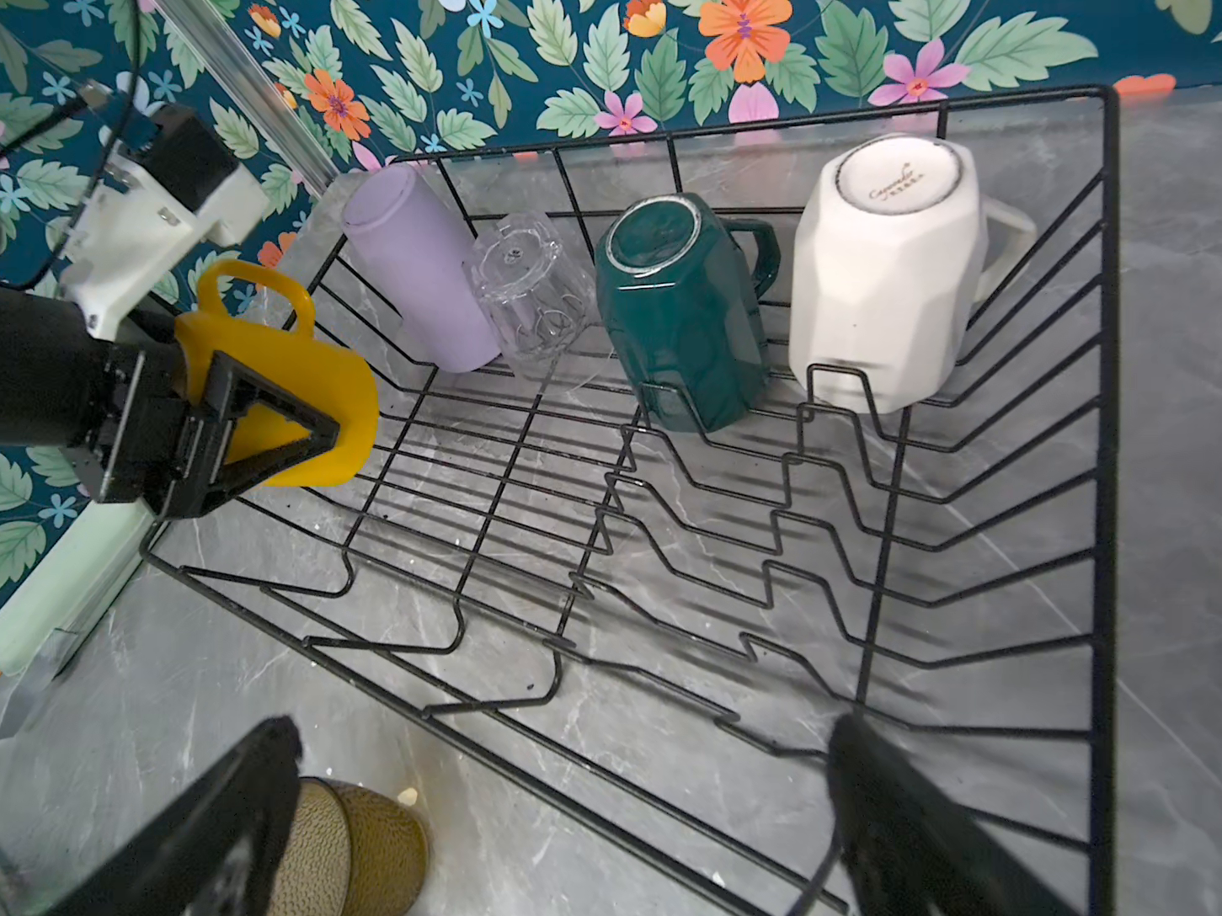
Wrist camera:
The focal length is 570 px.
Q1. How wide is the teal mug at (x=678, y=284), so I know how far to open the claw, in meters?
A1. 0.09

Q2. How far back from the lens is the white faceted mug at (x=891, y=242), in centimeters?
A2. 23

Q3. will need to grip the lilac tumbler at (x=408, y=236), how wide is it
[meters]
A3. 0.07

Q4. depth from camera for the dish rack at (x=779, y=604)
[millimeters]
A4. 302

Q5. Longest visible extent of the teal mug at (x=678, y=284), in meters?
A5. 0.12

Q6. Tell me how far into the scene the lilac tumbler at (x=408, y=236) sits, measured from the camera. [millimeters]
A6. 362

